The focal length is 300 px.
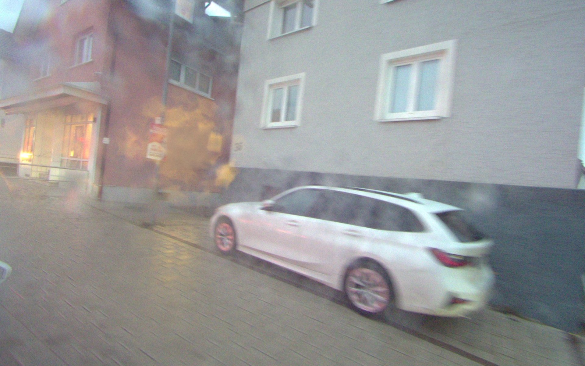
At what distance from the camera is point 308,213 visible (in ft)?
13.8

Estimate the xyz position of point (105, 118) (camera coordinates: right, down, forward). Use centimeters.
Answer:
(-672, -250, 1074)

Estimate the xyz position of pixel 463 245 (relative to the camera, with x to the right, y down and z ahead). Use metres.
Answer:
(1.76, 0.55, 3.12)

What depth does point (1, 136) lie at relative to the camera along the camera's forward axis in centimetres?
1787

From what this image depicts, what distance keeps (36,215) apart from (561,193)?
10002mm

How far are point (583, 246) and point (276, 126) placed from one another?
6.29m

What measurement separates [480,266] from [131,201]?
11.9 metres

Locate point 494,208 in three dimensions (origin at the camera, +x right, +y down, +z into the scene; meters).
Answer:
(3.06, 0.25, 4.57)

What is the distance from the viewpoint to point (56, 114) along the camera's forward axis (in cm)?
1203

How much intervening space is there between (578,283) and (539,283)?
394 millimetres

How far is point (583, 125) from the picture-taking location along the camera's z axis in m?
4.01

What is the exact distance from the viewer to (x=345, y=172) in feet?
20.8

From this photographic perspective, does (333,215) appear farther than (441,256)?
Yes

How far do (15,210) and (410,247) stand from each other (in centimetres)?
880

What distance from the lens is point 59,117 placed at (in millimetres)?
12150

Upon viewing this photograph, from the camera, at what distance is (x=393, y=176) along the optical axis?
18.6ft

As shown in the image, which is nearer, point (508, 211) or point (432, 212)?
point (432, 212)

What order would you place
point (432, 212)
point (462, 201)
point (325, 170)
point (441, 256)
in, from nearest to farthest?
point (441, 256) < point (432, 212) < point (462, 201) < point (325, 170)

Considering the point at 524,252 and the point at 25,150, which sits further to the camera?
the point at 25,150

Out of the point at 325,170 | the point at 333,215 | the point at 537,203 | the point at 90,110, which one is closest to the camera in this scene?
the point at 333,215

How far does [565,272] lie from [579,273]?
141 mm

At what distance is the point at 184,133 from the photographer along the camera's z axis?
1352cm

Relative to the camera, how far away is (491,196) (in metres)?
4.61
